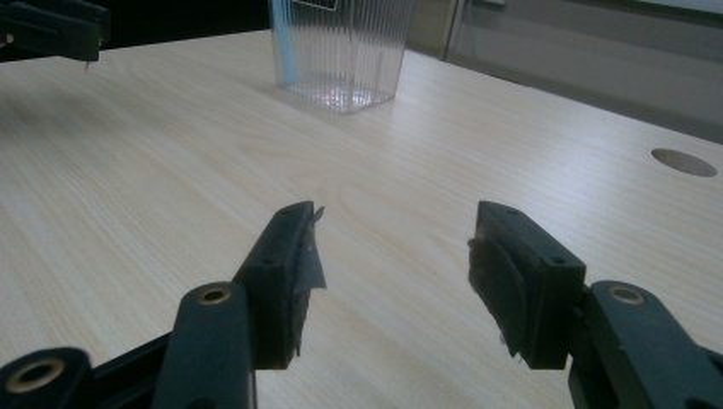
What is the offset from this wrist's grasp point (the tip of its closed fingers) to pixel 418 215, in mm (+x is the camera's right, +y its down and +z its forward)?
(27, 0, 116)

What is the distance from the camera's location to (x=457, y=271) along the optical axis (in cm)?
19.3

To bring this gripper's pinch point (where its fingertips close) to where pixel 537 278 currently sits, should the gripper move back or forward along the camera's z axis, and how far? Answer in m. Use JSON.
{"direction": "back", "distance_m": 0.040}

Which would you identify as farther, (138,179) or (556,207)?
(556,207)

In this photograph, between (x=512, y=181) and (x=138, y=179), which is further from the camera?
(x=512, y=181)

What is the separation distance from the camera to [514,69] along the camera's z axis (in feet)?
5.158

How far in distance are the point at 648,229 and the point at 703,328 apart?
0.079 meters

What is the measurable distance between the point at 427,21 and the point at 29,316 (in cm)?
181.6

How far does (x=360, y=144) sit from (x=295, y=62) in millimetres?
115

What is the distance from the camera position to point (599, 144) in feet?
1.121

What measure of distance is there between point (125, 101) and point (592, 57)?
1570 mm

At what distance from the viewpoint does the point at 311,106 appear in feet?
1.130

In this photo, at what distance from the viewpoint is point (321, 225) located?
0.211 metres

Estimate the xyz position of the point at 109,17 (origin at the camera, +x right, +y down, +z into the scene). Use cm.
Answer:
(-18.9, -14.0, 27.7)

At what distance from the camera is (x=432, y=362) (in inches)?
5.93

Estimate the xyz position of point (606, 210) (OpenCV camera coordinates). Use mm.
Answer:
(169, 4, 254)

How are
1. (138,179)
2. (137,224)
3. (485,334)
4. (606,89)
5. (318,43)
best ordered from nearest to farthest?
(485,334) < (137,224) < (138,179) < (318,43) < (606,89)

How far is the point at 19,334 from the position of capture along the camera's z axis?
0.468 feet

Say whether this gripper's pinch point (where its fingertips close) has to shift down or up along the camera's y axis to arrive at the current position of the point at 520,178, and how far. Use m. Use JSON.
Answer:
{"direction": "up", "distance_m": 0.026}

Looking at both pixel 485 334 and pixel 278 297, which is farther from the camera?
pixel 485 334

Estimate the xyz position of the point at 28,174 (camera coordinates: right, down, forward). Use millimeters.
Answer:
(-200, -18, 222)

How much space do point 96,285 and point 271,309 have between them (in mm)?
142

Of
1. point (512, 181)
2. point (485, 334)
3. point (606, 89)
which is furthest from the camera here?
point (606, 89)

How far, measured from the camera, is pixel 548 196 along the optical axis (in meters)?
0.260

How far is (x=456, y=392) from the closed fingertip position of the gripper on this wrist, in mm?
77

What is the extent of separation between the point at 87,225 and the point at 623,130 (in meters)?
0.458

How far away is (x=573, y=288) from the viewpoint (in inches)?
2.77
